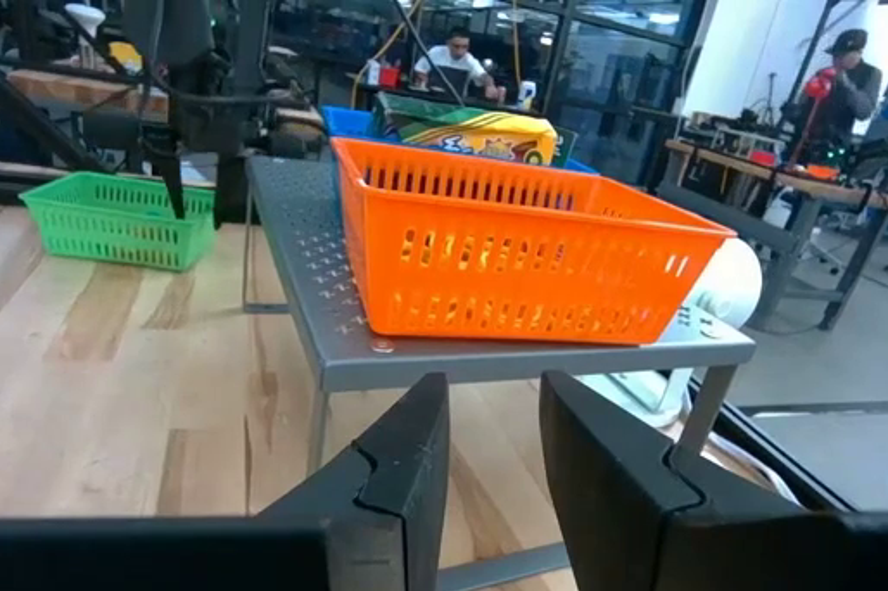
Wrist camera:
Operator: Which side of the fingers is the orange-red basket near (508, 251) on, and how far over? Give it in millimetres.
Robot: Right 9 millimeters.
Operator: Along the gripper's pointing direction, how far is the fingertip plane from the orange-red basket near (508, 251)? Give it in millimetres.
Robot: 105 millimeters.
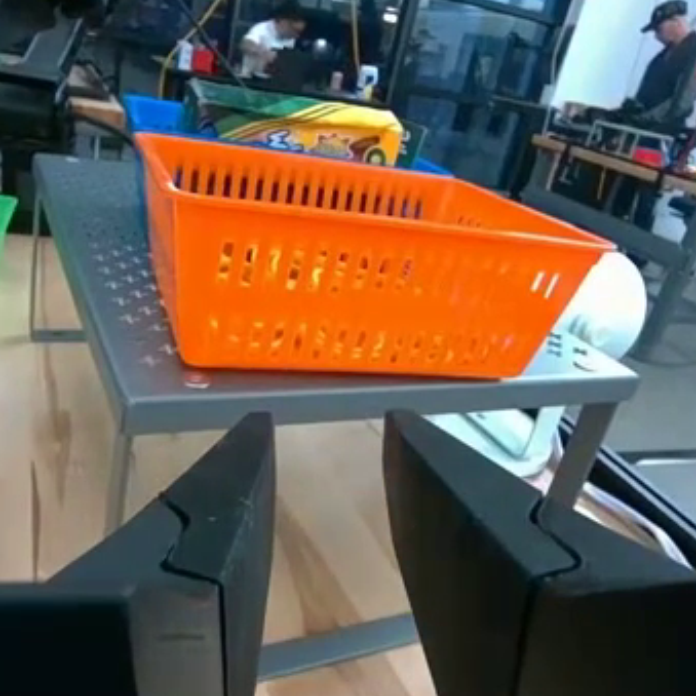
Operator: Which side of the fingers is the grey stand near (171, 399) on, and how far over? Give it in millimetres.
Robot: Left 42 millimeters.
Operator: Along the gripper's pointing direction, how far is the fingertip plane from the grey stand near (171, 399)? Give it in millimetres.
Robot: 81 millimeters.
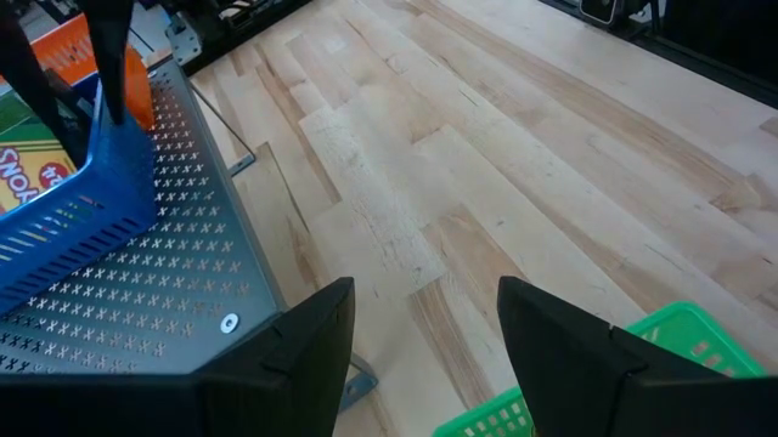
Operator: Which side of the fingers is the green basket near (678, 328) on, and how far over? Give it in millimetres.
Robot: Right 138 millimeters.
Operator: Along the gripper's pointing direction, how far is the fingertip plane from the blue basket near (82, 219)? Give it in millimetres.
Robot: 97 millimeters.
